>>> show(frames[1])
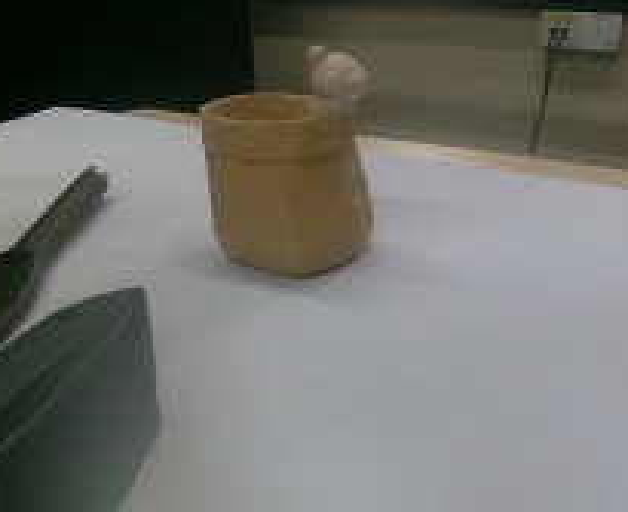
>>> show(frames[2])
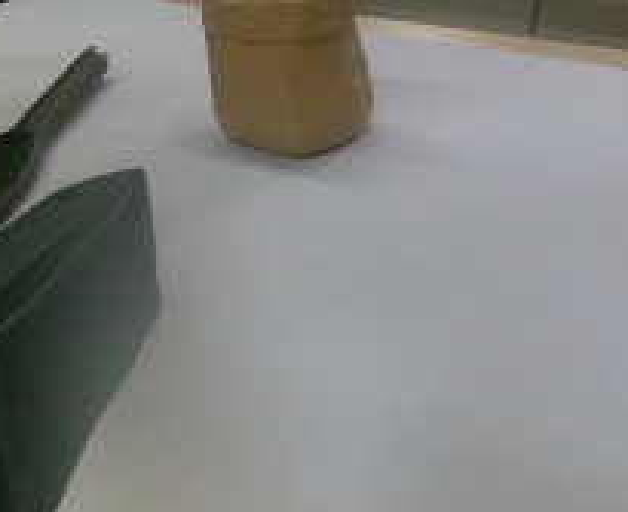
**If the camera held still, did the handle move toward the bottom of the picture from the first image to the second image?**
no

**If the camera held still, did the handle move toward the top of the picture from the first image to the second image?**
yes

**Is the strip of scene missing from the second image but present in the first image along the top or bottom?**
top

